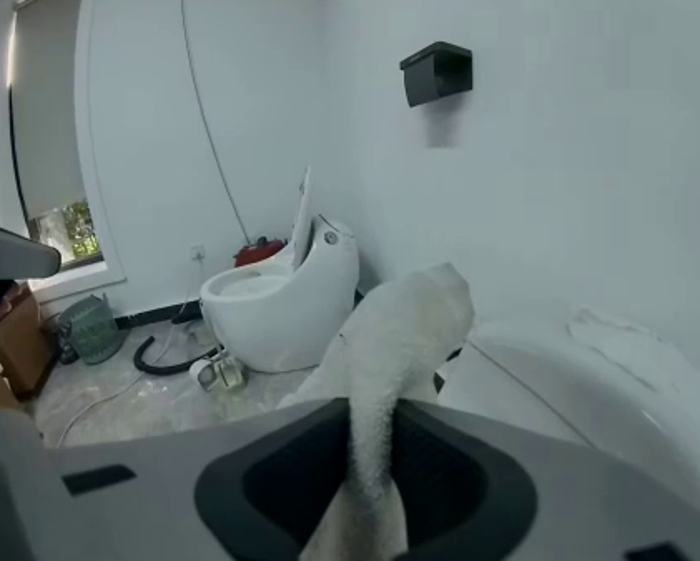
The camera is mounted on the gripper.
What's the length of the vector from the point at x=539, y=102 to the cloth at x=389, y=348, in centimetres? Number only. 55.7
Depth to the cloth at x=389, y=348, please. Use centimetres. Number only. 10.5
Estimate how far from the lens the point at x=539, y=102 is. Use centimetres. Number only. 34.1
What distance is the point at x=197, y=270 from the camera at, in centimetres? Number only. 149.5
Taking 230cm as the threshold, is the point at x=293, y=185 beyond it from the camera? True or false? false
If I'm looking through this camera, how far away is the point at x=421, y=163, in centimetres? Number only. 72.6
